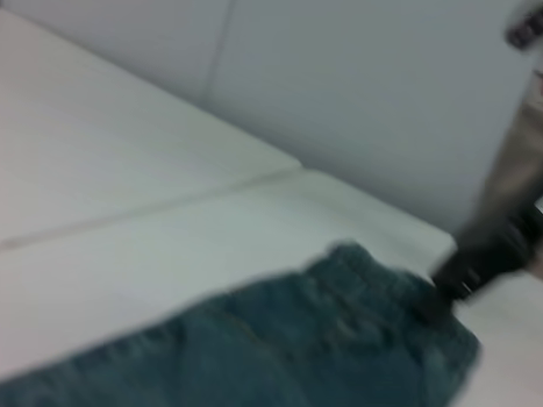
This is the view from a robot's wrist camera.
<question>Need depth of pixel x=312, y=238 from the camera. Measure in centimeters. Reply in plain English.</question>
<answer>From the viewpoint of this photo, pixel x=312, y=238 is 64.8 centimeters away.</answer>
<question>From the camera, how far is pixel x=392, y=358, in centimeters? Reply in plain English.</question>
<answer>In camera coordinates, pixel x=392, y=358 has a depth of 45.0 centimeters.</answer>
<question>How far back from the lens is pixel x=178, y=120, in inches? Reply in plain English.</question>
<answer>From the lens, pixel x=178, y=120 is about 33.2 inches away.</answer>
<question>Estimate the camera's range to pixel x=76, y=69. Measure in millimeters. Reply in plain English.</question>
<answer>Pixel x=76, y=69 has a depth from the camera of 898 millimeters.</answer>
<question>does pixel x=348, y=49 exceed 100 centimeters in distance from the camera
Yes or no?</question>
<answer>no</answer>
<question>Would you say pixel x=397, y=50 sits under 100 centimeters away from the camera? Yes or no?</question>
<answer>yes</answer>
